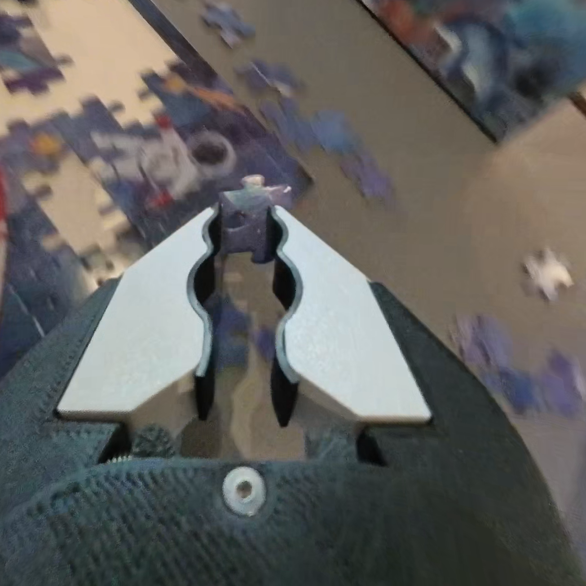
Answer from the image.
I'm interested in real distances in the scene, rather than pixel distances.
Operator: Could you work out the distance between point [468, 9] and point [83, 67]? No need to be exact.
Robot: roughly 27 cm
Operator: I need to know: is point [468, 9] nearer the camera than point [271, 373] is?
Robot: no
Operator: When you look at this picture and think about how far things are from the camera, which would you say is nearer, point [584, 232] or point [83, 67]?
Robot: point [83, 67]
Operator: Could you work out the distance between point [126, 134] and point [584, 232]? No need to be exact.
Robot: roughly 33 cm
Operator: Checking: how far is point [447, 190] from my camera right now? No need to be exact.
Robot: roughly 26 cm
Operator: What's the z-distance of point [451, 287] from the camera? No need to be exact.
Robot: roughly 24 cm
